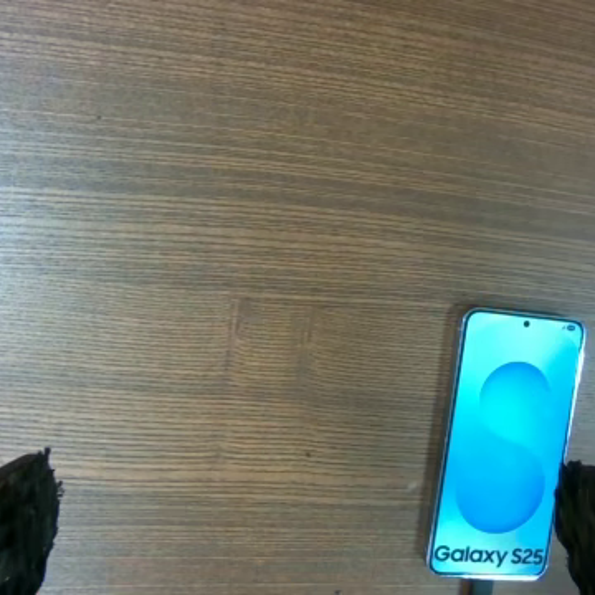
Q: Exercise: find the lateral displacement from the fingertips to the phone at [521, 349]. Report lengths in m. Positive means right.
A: 0.108
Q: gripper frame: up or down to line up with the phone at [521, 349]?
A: down
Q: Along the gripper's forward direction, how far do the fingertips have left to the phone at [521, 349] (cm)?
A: 17.3
